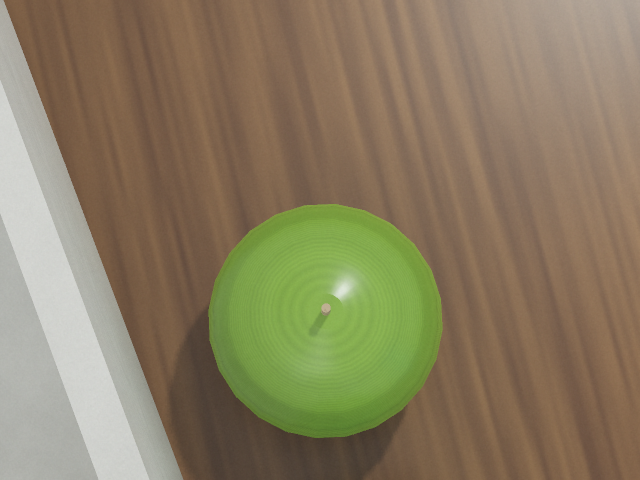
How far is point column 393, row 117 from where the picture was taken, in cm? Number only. 59.7
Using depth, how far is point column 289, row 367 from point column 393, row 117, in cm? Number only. 10.7
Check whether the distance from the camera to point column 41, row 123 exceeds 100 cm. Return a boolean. False
